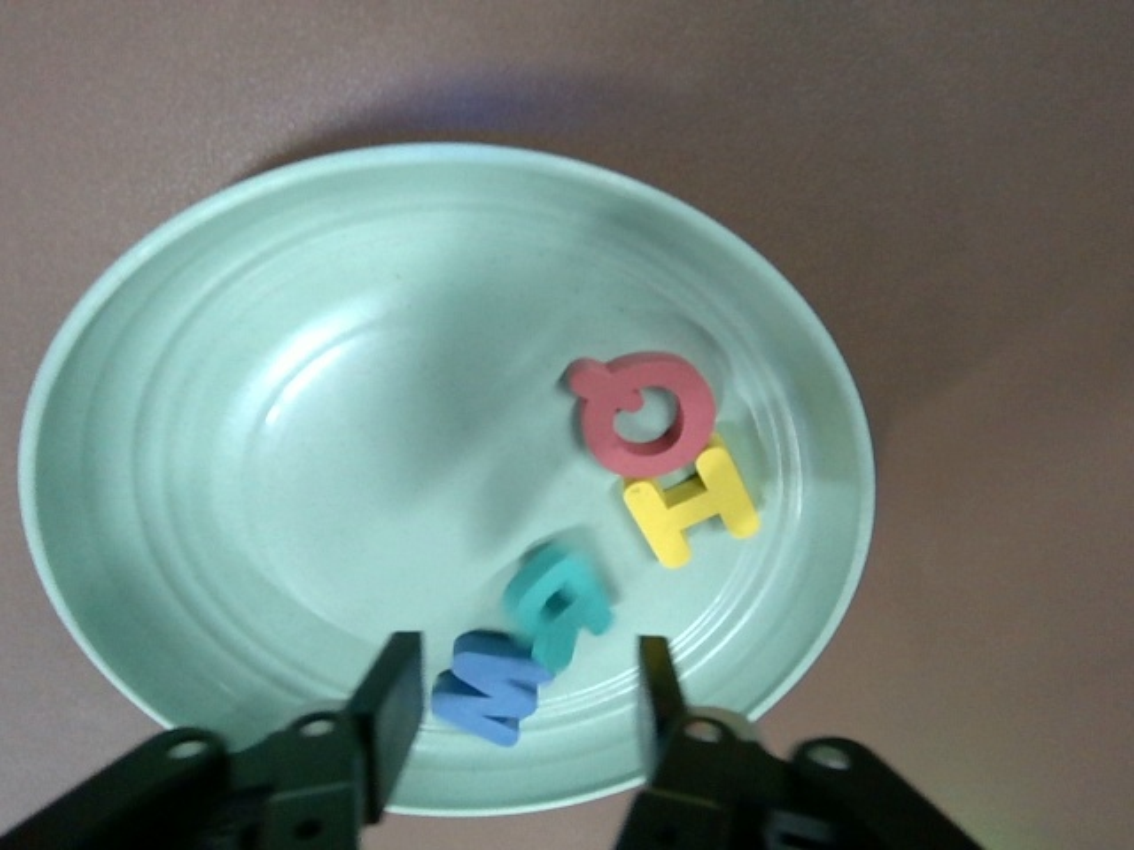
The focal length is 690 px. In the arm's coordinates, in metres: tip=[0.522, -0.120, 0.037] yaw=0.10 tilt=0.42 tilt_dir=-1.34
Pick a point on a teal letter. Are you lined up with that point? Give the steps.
Teal letter: pixel (560, 604)
Where the gripper would land: (528, 613)
Gap right in the picture: about 0.010 m
Gap up in the picture: about -0.001 m
Picture right, in the arm's axes = (cos(yaw), sin(yaw)) = (cos(0.10), sin(0.10)) = (0.995, 0.100)
Picture up, in the arm's axes = (-sin(yaw), cos(yaw)) = (-0.100, 0.995)
Move = gap right * picture right + gap up * picture up = 0.010 * (0.995, 0.100) + (-0.001) * (-0.100, 0.995) = (0.010, 0.000) m
New position = tip + move = (0.522, -0.120) + (0.010, 0.000) = (0.532, -0.120) m
Length of the move = sqrt(0.010^2 + 0.000^2) = 0.010 m
Lined up (within 0.02 m)? 0.010 < 0.02, so yes
